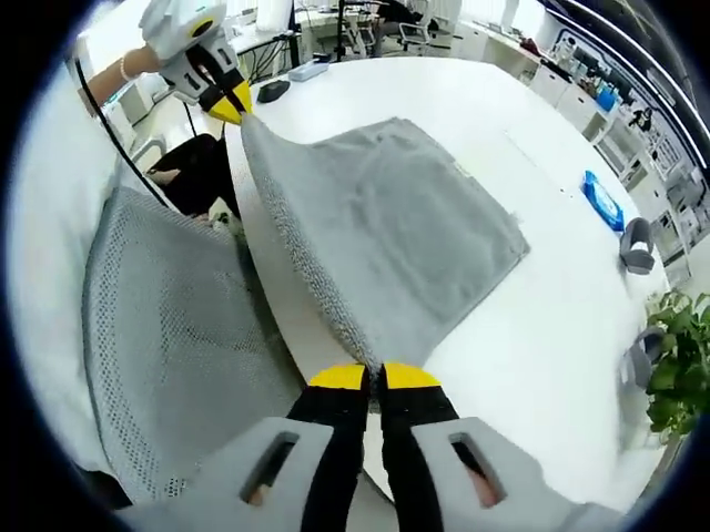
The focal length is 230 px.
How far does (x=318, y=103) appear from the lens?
42.2 centimetres

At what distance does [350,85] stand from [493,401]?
68.2 cm

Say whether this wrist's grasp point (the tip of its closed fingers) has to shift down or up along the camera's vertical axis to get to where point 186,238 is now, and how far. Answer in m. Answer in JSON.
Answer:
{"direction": "up", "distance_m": 0.076}

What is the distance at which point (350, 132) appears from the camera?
373 mm

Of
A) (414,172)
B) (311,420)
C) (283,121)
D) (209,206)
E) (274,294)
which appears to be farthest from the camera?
(209,206)

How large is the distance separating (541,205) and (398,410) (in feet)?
1.48

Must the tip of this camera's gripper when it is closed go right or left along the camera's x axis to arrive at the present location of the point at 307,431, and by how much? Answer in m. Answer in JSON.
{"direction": "left", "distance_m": 0.029}

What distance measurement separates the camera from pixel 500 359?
0.782 feet

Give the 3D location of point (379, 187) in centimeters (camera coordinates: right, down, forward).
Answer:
(1.8, -10.2, 32.5)

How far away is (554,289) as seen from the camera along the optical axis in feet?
0.91

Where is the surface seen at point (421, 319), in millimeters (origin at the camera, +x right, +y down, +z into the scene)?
(60, 68, 255)

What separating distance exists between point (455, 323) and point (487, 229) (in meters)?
0.15

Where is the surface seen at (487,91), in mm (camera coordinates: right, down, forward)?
(387, -542, 538)

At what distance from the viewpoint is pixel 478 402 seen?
0.22 m

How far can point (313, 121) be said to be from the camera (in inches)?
15.46

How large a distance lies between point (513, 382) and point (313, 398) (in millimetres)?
277

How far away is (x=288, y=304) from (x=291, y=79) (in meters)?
0.59

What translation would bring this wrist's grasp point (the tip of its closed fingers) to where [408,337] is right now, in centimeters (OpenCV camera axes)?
(3.4, 3.0, 11.5)

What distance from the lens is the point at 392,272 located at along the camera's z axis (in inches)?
10.85

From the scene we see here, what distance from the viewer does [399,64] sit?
55.9cm

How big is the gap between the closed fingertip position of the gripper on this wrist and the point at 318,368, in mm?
136

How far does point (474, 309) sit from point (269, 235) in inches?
10.97

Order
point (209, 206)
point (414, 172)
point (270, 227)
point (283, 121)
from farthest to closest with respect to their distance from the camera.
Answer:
1. point (209, 206)
2. point (283, 121)
3. point (414, 172)
4. point (270, 227)

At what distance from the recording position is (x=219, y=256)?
23.4cm

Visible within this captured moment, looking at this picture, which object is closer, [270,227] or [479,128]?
[270,227]

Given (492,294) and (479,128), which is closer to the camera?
(492,294)
